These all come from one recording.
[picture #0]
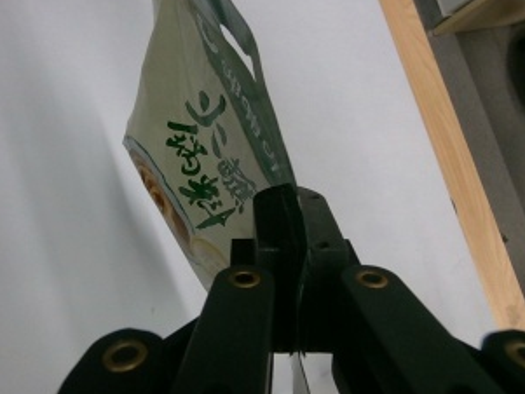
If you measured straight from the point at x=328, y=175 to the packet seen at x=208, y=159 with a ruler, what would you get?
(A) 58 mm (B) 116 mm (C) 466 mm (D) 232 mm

(D)

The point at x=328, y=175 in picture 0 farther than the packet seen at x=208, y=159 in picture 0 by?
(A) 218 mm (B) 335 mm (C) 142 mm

(A)

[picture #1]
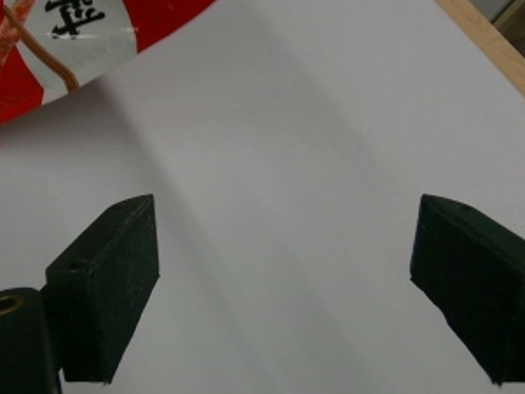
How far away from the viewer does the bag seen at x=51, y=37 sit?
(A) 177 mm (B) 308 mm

(A)

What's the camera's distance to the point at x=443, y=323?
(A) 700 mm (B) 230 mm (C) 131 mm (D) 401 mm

(B)

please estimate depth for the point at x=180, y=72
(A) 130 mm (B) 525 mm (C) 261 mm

(C)

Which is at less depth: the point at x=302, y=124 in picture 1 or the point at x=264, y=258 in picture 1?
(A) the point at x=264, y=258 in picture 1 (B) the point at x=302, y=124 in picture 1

(A)

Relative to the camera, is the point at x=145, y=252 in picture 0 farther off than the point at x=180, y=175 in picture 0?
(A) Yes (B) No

(A)

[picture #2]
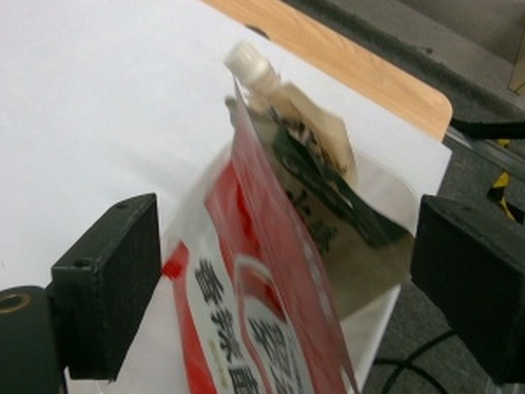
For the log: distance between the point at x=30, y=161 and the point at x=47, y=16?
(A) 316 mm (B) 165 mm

(B)

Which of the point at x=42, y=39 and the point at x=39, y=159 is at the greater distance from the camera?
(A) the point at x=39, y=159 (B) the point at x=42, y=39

(B)

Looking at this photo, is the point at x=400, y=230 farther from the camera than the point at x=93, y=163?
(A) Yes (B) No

(B)

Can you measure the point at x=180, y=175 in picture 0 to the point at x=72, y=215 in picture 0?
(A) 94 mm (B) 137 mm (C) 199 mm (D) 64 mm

(B)

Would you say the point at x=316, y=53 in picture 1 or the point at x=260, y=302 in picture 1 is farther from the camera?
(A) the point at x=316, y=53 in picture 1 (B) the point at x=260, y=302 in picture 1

(A)

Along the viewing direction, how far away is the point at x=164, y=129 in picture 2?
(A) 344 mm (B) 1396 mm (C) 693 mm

(A)

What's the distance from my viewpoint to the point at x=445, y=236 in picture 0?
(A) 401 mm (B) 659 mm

(A)

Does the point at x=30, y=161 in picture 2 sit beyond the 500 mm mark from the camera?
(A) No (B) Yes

(A)

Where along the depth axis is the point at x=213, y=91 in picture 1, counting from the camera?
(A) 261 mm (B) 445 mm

(A)

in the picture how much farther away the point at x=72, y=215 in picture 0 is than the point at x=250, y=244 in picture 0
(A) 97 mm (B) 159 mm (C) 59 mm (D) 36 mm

(B)

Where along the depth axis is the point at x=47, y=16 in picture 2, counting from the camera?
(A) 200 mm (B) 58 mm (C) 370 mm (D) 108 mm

(C)

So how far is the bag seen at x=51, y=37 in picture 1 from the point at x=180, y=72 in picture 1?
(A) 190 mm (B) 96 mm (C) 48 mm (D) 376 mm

(B)

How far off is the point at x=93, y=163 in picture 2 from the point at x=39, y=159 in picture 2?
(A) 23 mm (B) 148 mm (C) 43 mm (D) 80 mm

(C)

